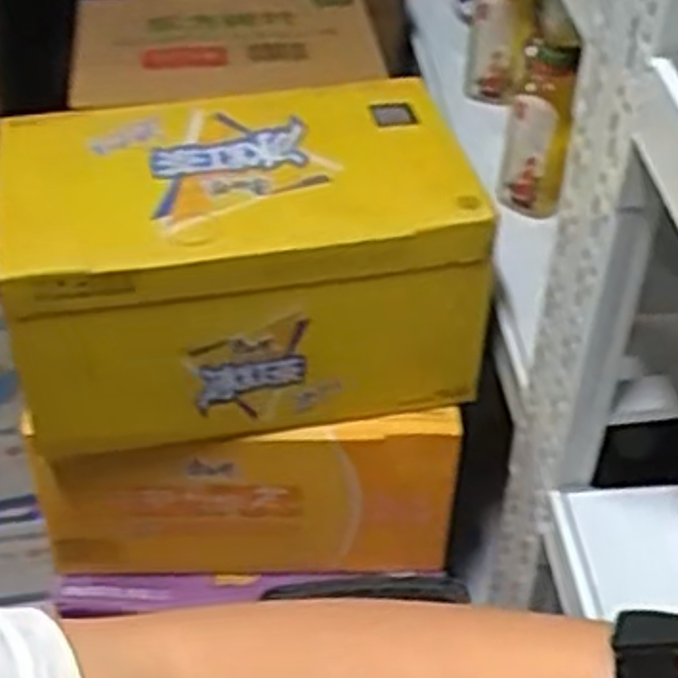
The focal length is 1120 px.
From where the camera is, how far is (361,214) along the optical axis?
35.77 inches

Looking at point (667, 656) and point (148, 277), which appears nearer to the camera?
point (667, 656)

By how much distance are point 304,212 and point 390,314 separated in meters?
0.117

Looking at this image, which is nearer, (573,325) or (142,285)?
(573,325)

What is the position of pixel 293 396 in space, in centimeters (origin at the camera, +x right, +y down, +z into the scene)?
(-4.1, 5.1, 99.3)

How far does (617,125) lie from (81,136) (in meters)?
0.509

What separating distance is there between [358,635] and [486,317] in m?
0.661

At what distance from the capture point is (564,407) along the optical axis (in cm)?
83.0

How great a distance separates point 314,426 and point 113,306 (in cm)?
23.0

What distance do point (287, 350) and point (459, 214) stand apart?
18.5 centimetres

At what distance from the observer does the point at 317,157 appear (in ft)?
3.204

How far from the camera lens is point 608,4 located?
2.231ft

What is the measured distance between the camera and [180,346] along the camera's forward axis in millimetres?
925

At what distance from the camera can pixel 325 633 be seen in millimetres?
350

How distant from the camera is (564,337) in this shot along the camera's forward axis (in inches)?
31.56

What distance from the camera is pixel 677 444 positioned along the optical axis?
1269 millimetres

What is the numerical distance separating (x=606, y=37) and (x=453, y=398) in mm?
425

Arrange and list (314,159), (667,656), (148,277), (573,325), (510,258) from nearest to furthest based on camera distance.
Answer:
(667,656), (573,325), (148,277), (314,159), (510,258)

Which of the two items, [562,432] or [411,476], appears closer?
[562,432]

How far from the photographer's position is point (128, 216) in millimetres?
917

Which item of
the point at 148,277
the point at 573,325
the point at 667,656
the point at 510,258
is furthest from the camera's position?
the point at 510,258

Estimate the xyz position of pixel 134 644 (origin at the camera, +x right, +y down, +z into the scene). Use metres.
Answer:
(-0.066, 0.099, 0.358)

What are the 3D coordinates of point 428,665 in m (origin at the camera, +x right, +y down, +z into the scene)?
(0.027, 0.100, 0.338)
